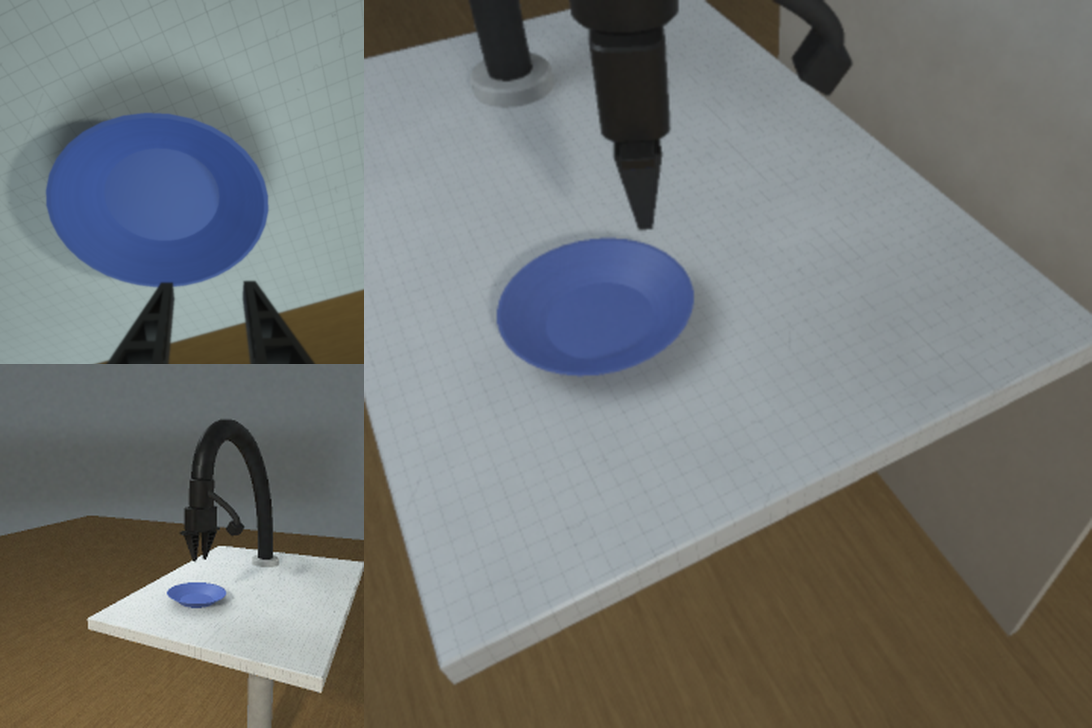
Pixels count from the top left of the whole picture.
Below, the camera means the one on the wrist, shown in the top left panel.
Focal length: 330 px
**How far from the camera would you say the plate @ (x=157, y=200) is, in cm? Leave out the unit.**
25.2

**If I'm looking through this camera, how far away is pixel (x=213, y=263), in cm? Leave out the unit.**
26.6

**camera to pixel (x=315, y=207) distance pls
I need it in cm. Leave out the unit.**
25.6

